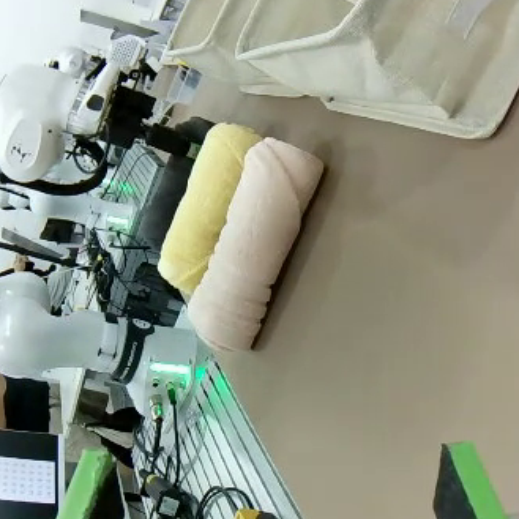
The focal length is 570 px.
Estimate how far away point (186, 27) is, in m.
0.79
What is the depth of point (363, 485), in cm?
39.1
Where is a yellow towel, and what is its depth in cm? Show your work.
Pixel: (201, 215)
Edge pixels: (172, 282), (238, 127)
Span in the image = √((238 − 172)² + (282 − 127)²) = 168 px
True span ≈ 20.8 cm
Depth = focal length × true span / span in the image = 570 × 20.8 / 168 = 70.6 cm
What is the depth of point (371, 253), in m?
0.46
